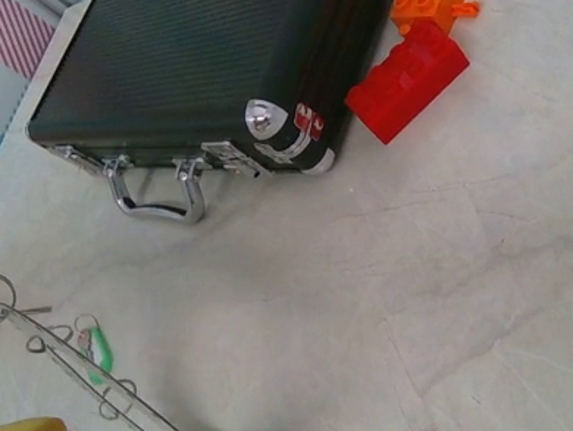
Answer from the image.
Should the red brick at x=404, y=80 be moved right or left so that it lands in the horizontal middle of the photo?
Answer: left
What camera-frame translation would place the black case at x=226, y=21 exactly where the red brick at x=404, y=80 is (left/right, up/down, forward/back)? I need it in centimetres.
Answer: right by 10.4cm, down by 4.6cm and back by 3.9cm
Assess: is the red brick at x=404, y=80 too wide for a finger spread of 6.4cm? (yes/no)
Answer: no
